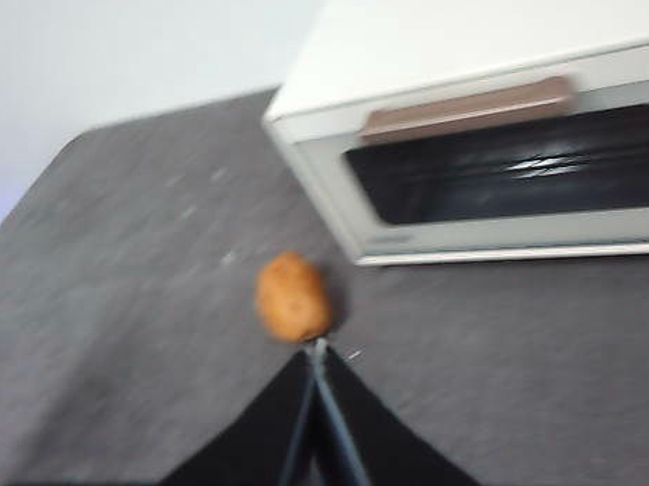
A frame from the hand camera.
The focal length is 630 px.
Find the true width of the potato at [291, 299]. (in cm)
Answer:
It measures about 6.4 centimetres.
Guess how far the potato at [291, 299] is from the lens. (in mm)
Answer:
Depth: 549 millimetres.
